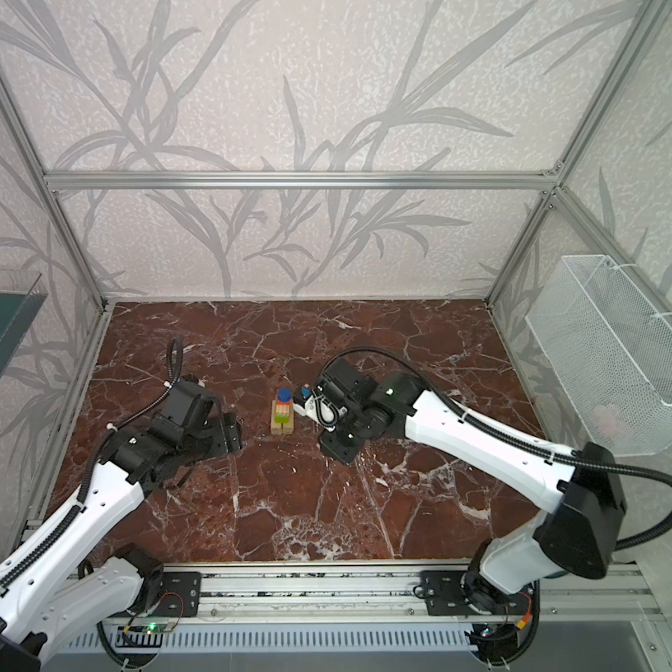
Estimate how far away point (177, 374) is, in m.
0.599
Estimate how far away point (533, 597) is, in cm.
74.5
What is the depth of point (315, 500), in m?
0.868
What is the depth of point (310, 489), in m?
0.884
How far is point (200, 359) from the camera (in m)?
1.110
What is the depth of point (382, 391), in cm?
56.4
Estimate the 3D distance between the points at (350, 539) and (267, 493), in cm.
19.0
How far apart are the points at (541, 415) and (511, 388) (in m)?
0.103
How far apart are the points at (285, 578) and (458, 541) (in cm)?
35.1
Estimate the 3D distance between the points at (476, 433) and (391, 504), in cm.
44.1
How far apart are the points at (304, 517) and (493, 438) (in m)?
0.486
